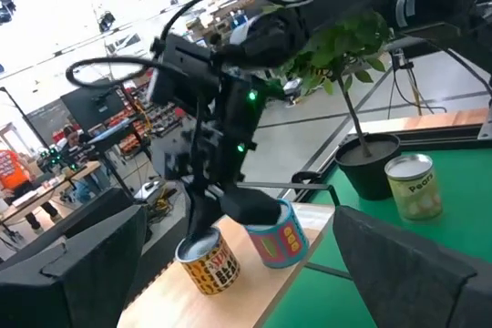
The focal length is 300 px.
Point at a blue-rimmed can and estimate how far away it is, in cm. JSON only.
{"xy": [279, 240], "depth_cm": 34.0}
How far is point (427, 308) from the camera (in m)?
0.066
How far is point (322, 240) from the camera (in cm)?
56.3
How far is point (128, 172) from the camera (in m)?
4.072
